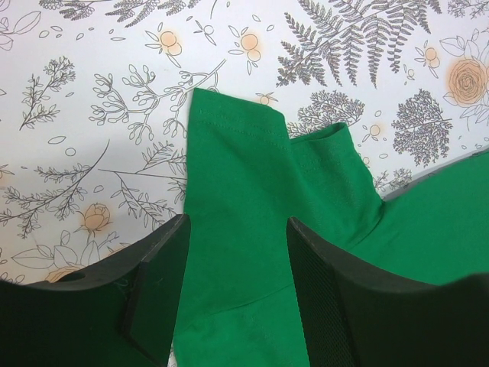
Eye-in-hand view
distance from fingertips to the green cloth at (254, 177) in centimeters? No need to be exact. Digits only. 8
